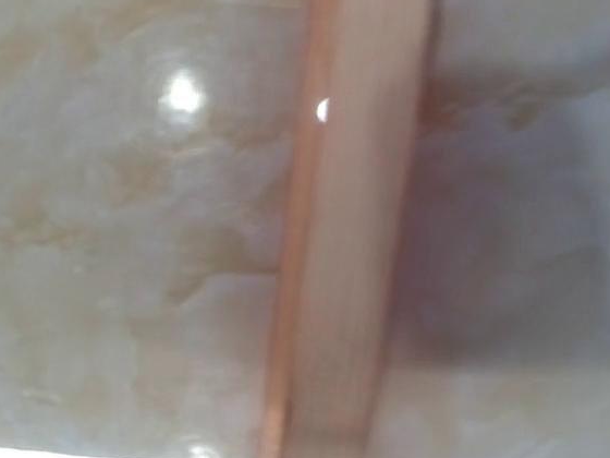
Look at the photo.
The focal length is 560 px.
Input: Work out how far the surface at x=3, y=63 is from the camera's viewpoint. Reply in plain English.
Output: Roughly 109 mm.
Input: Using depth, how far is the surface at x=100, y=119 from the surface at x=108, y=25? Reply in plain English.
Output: roughly 20 mm
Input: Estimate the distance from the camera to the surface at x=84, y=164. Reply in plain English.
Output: Estimated at 112 mm.
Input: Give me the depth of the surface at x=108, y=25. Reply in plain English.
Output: Its depth is about 107 mm.
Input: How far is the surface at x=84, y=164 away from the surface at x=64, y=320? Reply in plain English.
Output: Straight line: 36 mm.
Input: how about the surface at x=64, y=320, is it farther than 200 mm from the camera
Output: No
